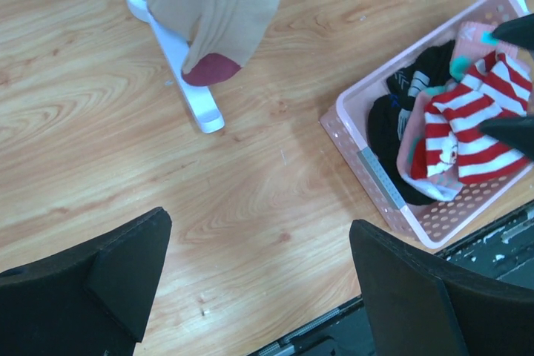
[request] Answer right or left: where is the sock at (489, 96) relative to the pink basket at (339, 122) in the photo?
[reply] right
[request] Would 100 mm of travel straight ahead put the fingertips further forward than the sock at (489, 96)?
[reply] No.
[request] Can you tell me whether moving the gripper 400 mm forward would leave its fingertips short of the pink basket at (339, 122)?
[reply] No.
